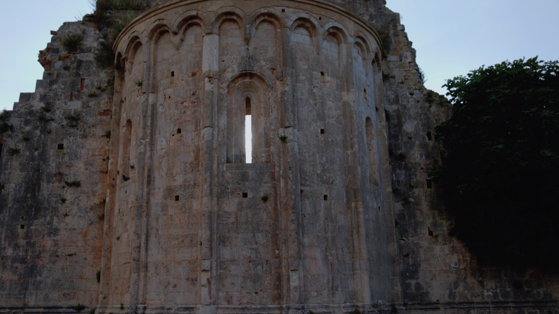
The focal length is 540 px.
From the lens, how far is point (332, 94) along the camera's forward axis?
13.5 metres

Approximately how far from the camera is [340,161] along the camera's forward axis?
13.1 metres

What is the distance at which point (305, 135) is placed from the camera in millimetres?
12779

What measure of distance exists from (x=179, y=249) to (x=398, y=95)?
838cm

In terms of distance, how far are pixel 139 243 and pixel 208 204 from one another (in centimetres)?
195

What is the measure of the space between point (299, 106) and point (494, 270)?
7088mm

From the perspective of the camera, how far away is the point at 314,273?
38.9ft

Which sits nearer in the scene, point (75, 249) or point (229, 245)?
point (229, 245)

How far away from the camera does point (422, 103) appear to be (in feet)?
54.1

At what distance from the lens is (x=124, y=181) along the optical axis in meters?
13.7

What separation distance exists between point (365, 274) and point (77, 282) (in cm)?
760

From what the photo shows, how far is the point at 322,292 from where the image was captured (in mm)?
11832

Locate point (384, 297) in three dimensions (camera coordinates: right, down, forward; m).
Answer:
(2.58, 3.46, 13.43)

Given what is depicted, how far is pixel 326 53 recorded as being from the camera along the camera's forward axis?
1384cm

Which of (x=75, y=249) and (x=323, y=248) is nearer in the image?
(x=323, y=248)

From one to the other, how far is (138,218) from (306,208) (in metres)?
3.91

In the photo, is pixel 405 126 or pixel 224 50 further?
pixel 405 126

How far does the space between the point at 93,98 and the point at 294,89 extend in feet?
21.5

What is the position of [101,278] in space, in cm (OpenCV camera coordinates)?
(-456, 312, 1381)

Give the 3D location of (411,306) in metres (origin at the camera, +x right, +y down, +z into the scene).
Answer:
(3.53, 4.02, 14.62)

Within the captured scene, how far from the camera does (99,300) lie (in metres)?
13.8
